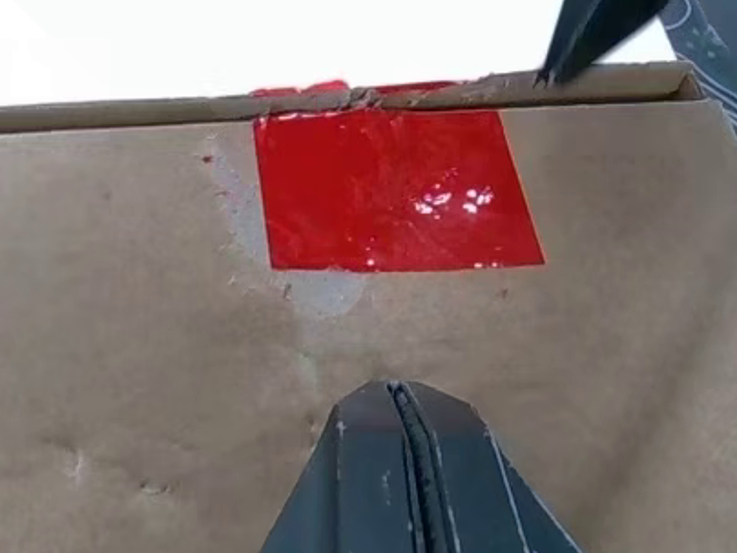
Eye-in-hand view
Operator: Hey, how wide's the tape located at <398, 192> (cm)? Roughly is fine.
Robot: 4
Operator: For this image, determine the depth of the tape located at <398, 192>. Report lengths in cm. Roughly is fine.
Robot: 11
